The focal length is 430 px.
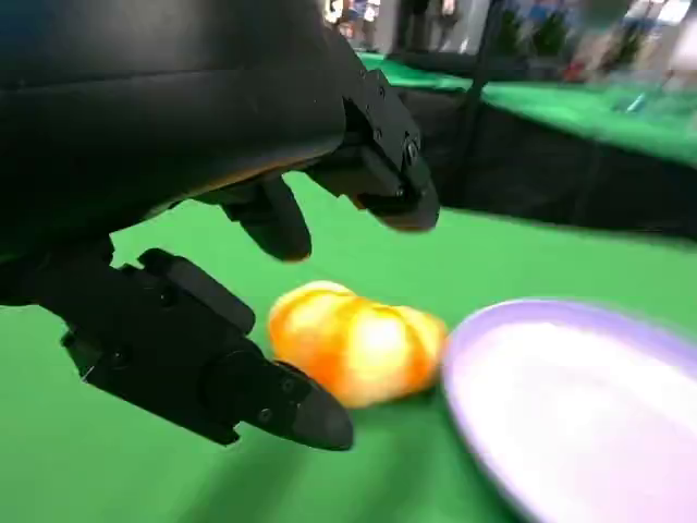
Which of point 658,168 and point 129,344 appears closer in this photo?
point 129,344

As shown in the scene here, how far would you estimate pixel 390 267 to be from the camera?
1.238ft

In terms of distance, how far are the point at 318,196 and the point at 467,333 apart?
0.945 feet

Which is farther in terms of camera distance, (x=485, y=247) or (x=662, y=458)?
(x=485, y=247)

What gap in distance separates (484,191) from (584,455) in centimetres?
74.7

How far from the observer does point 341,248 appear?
0.40 metres

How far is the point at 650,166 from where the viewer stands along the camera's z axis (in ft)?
2.46

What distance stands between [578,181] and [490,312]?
0.64 meters

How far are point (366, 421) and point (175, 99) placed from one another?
0.649ft

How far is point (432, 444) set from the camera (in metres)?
0.22

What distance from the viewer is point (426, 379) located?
23.5 cm

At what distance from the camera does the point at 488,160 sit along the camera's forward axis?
879mm

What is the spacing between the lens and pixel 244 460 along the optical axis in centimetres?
20.0

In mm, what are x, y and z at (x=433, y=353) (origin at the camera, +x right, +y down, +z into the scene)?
(44, 50, 237)

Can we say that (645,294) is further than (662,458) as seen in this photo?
Yes

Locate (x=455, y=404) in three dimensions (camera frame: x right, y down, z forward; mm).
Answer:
(52, 73, 219)

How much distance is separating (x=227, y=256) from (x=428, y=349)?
0.691ft

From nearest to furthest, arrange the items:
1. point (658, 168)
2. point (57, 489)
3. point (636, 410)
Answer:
point (57, 489)
point (636, 410)
point (658, 168)

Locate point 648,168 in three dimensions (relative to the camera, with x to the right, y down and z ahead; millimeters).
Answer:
(523, -169, 754)

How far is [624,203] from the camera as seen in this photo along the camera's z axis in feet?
2.59

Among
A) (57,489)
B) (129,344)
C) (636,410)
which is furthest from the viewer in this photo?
(636,410)

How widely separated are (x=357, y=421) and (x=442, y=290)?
0.514ft

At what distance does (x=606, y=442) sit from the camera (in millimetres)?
223
